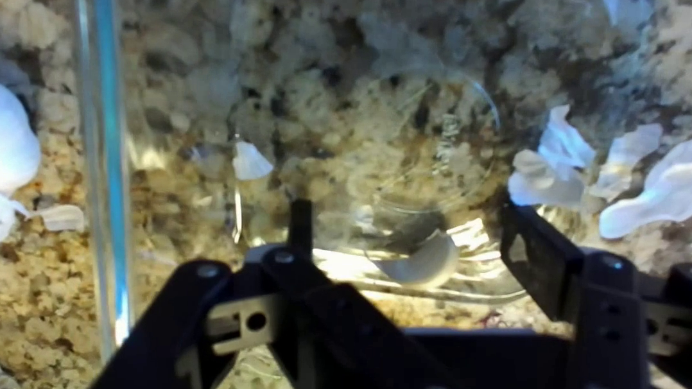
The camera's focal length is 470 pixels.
depth from camera for the spot at pixel (579, 114)
Answer in cm. Answer: 15.7
How far is it from the spot at pixel (15, 106) over to the spot at pixel (217, 101), in cm? Answer: 6.0
Estimate how far from the lens the spot at pixel (15, 106) is. Answer in cm. Answer: 13.9
If you stretched a string from the spot at pixel (672, 222) straight to the spot at pixel (601, 139), how long would it be, in cm? Answer: 4.7
Find the distance between the spot at pixel (601, 139) and the camera. Answer in cm. Answer: 16.0
Which is farther out, the spot at pixel (140, 298) or the spot at pixel (160, 305)? Answer: spot at pixel (140, 298)
How much distance separates the camera from the spot at pixel (672, 222), in cm? Answer: 17.7
what depth is the spot at pixel (217, 101) at
Answer in cm. Answer: 15.3
